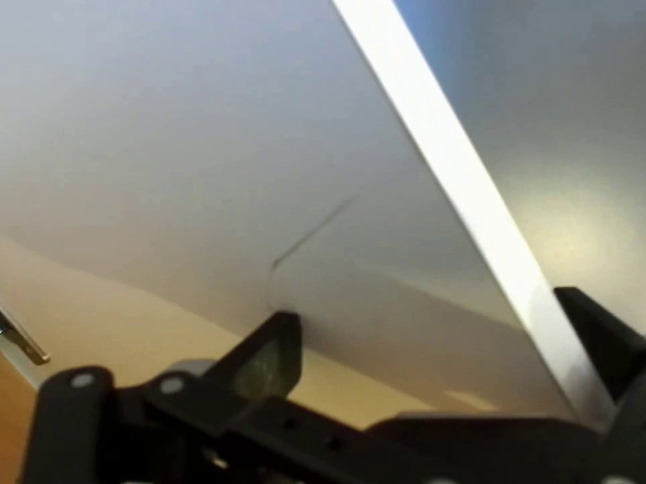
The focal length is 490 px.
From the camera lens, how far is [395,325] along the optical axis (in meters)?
0.126

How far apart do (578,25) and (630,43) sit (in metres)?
0.033

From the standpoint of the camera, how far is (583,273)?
350 mm

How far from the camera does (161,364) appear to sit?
21.6cm

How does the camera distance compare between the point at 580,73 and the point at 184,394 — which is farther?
the point at 580,73

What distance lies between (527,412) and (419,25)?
0.261 m

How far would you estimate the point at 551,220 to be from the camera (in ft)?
1.119

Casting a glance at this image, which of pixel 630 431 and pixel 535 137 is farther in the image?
pixel 535 137

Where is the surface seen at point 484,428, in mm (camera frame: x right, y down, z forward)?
(30, 35, 93)

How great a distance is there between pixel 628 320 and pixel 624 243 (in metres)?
0.059

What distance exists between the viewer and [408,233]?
4.12 inches

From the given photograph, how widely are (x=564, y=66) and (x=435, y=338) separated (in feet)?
0.854

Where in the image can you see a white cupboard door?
(184, 169)

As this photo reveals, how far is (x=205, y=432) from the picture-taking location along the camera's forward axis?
0.092 meters

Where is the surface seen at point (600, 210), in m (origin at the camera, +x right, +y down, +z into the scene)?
(0.185, -0.021, 0.334)

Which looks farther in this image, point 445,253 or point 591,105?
point 591,105

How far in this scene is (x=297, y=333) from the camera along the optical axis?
0.142m

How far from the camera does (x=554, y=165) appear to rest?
1.079 feet
